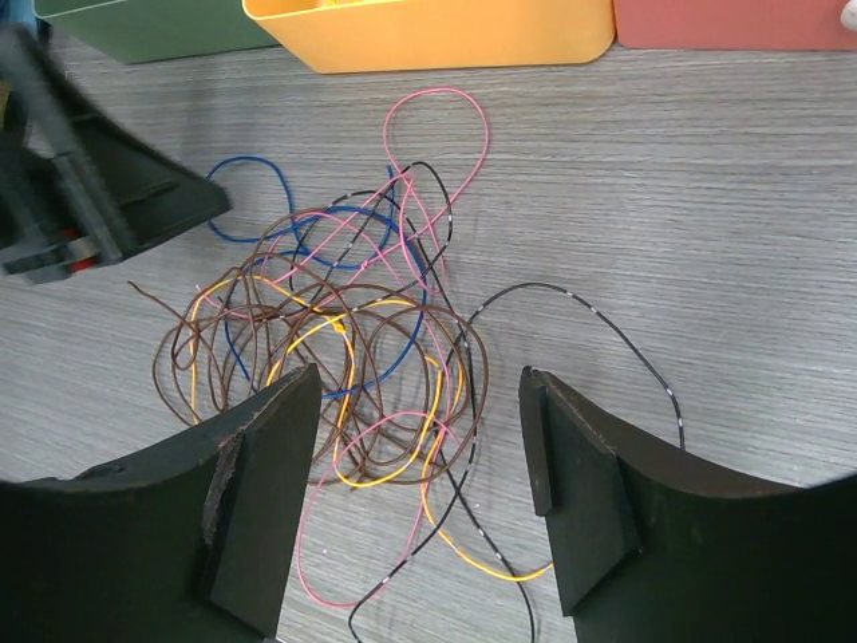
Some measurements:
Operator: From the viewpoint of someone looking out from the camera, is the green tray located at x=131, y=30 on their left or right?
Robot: Left.
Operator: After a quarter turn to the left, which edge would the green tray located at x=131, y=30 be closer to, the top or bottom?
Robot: Bottom.
